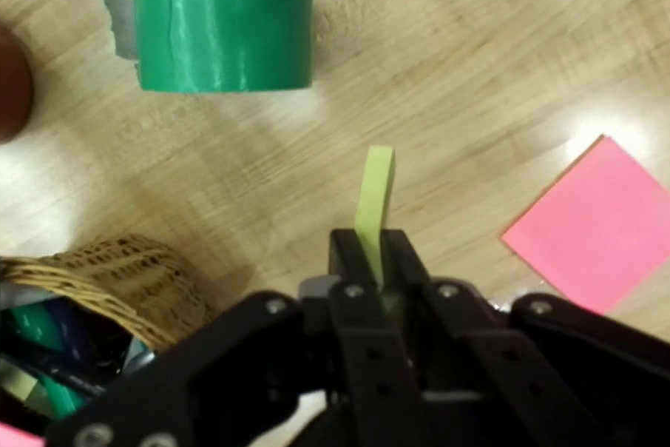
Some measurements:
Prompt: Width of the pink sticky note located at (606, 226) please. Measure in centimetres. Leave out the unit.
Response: 7.8

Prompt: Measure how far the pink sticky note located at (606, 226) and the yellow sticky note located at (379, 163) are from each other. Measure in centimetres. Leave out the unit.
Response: 20.1

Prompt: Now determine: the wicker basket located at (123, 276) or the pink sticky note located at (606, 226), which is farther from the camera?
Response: pink sticky note

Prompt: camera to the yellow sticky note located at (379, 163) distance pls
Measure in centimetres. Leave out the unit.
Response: 17.5

